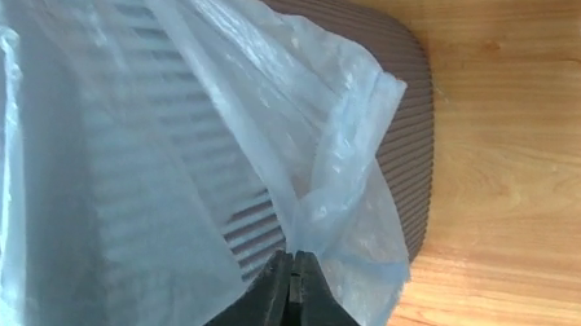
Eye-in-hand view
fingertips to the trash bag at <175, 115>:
5 cm
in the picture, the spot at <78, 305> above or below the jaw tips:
below
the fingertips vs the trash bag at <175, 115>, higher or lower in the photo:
lower
